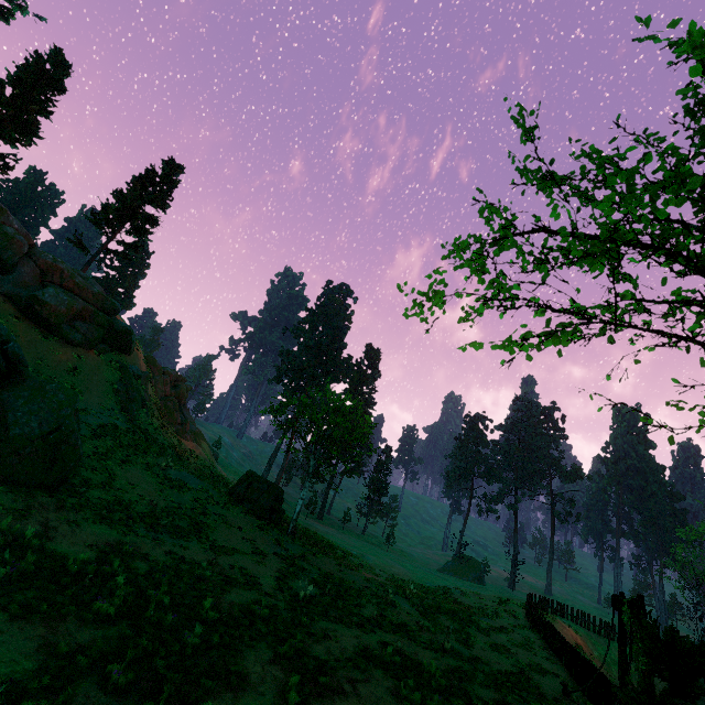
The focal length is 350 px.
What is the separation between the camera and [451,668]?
11531 mm

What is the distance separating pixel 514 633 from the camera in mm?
22250

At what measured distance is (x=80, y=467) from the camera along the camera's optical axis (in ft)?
50.7

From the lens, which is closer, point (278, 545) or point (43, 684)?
point (43, 684)

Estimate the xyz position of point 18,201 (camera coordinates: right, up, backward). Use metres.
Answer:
(-64.61, 29.27, -68.12)

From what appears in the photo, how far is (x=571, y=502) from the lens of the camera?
214 ft

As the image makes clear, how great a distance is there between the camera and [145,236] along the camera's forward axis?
3391cm

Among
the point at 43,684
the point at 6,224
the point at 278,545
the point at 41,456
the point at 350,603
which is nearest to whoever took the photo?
the point at 43,684

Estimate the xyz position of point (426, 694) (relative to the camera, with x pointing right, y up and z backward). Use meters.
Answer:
(1.81, -8.31, -8.56)

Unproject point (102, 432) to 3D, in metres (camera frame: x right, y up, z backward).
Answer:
(-13.34, -4.27, -18.84)

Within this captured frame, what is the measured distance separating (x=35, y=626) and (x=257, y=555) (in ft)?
35.2

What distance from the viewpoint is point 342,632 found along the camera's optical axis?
448 inches

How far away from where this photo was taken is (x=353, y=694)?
25.7 ft

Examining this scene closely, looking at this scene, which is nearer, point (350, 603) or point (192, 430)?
point (350, 603)

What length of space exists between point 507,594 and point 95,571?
58832mm

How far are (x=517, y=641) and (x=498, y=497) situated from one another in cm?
4982

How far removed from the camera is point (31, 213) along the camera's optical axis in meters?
70.9

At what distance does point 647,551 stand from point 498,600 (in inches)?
2547

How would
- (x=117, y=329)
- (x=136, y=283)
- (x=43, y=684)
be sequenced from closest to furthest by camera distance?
1. (x=43, y=684)
2. (x=117, y=329)
3. (x=136, y=283)

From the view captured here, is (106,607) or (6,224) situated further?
(6,224)

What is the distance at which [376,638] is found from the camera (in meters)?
12.0

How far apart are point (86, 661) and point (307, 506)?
45274mm

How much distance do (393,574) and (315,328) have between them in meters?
42.7
